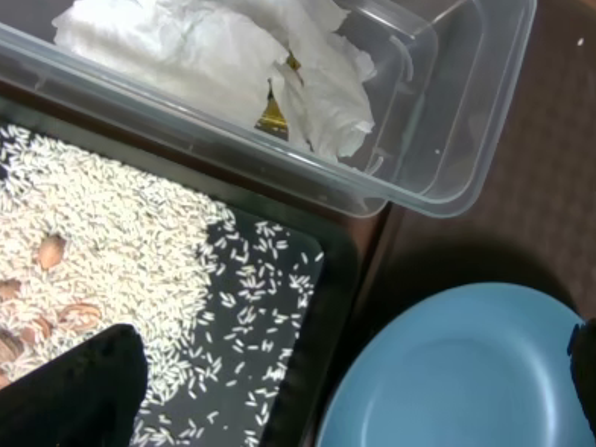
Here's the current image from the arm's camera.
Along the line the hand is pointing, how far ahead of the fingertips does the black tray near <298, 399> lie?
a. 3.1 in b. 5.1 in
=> b. 5.1 in
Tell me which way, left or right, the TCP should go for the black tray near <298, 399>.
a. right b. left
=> b. left
